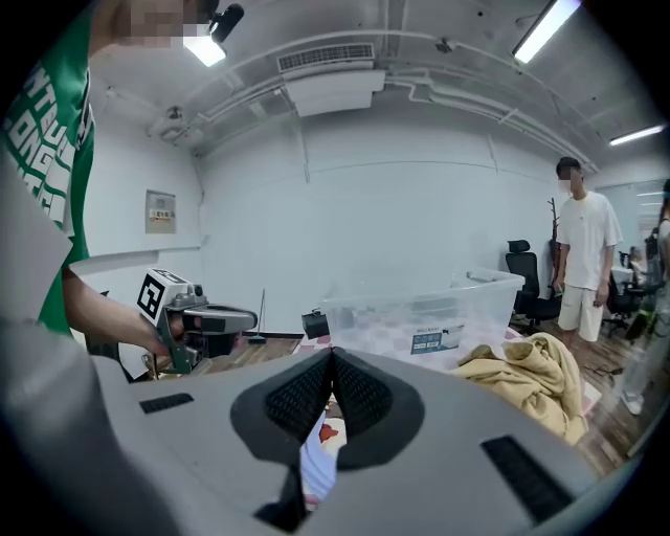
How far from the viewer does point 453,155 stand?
144.5cm

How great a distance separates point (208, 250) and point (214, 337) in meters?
2.53

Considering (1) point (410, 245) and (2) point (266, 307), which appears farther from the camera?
(2) point (266, 307)

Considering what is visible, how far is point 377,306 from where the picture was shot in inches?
14.06

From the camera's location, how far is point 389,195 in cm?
164.1

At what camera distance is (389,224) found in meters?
1.69

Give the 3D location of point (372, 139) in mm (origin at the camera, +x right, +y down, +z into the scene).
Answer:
(458, -1589, 1555)

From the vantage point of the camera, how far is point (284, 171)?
174.3 cm

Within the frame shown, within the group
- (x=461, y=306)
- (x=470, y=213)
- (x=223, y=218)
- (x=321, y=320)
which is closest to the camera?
(x=461, y=306)

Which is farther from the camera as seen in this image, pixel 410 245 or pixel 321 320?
pixel 410 245

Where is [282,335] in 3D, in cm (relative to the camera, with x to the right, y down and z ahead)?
(-72.9, 89.8, 207.2)

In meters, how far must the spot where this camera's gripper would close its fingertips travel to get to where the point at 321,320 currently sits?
0.66

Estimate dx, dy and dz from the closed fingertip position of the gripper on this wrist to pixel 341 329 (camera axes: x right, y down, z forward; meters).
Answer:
(0.026, 0.094, 0.283)

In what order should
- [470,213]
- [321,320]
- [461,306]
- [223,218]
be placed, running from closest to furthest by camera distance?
[461,306] → [321,320] → [470,213] → [223,218]

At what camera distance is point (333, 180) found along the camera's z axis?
169.6cm

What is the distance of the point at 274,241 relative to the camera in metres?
1.89

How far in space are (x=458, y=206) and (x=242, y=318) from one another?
7.449 feet

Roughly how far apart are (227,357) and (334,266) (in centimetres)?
176.7

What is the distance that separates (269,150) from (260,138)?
278 millimetres

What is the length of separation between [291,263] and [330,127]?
1805 millimetres

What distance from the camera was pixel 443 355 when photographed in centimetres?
37.3

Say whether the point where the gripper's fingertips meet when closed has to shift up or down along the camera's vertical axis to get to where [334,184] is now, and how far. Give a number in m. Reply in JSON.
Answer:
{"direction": "up", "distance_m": 1.061}

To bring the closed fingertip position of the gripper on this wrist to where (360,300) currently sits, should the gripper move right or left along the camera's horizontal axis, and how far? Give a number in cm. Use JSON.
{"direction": "right", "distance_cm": 6.7}

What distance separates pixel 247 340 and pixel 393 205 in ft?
8.64

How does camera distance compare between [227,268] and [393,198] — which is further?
[227,268]

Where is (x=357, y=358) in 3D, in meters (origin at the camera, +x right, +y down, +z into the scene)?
(0.015, 0.055, 0.092)

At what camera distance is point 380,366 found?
79 millimetres
